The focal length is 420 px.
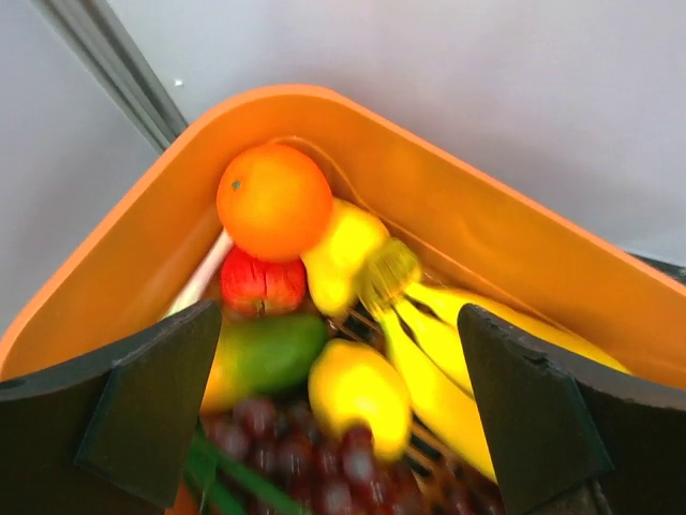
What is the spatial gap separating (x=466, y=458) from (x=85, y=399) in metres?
0.269

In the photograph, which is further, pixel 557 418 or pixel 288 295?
pixel 288 295

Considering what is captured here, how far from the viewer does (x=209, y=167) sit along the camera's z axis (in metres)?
0.269

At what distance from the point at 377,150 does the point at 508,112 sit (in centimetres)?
9.0

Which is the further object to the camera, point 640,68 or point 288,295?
point 288,295

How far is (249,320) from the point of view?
309 mm

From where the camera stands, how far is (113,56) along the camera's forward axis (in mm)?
317

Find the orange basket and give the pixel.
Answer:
(450,215)

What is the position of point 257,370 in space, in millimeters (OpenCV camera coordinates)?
(-58, 73, 279)

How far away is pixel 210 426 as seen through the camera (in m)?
0.260

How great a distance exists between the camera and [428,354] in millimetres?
307

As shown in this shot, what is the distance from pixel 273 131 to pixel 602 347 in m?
0.271

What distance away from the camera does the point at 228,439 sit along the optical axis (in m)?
0.248

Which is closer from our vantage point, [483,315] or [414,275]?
[483,315]

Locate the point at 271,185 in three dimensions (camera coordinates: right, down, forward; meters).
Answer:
(-0.045, -0.047, 0.259)

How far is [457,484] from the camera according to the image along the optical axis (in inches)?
11.04

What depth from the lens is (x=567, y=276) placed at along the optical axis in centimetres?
26.2

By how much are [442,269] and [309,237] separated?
0.387ft
